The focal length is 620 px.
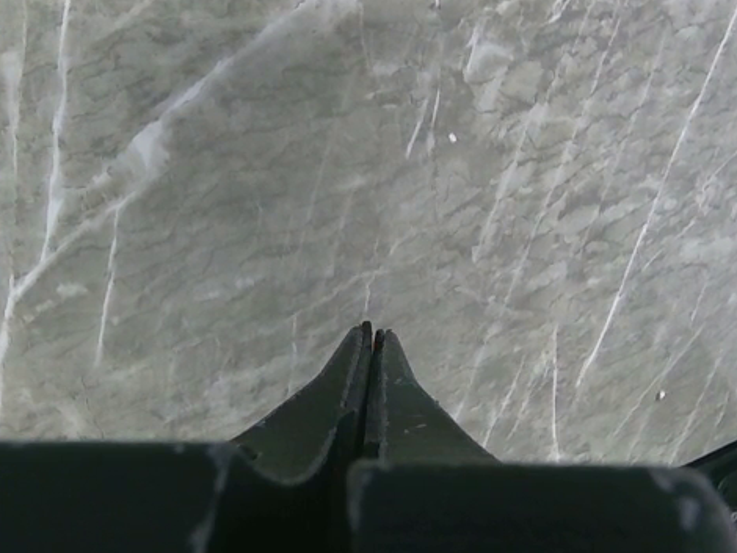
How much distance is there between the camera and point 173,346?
0.238m

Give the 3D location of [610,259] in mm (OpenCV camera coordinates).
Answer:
(131, -9, 326)

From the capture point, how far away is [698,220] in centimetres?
34.7

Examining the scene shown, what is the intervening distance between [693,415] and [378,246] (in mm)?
294

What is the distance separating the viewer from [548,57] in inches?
10.43

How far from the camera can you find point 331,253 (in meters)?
0.253

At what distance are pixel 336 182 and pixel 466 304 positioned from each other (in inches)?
3.66

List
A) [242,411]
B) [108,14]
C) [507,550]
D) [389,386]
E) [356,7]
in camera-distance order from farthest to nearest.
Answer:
[242,411] → [356,7] → [108,14] → [389,386] → [507,550]

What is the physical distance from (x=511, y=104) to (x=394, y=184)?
0.214 ft

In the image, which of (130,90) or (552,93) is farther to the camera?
(552,93)

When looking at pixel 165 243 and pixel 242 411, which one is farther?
pixel 242 411

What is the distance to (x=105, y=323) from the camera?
0.224m

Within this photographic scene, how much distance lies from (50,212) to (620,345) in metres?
0.299

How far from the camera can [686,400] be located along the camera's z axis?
405 mm

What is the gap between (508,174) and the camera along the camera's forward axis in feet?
0.911

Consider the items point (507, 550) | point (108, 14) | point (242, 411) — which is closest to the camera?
point (507, 550)

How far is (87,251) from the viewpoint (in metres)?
0.213

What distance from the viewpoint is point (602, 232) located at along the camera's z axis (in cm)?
31.7

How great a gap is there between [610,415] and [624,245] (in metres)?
0.114

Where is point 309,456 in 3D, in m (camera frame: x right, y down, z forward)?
(-0.007, 0.022, 0.076)

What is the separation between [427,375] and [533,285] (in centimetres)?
7.1

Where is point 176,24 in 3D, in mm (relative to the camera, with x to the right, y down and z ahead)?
(-62, -82, 200)

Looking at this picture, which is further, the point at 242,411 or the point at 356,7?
the point at 242,411
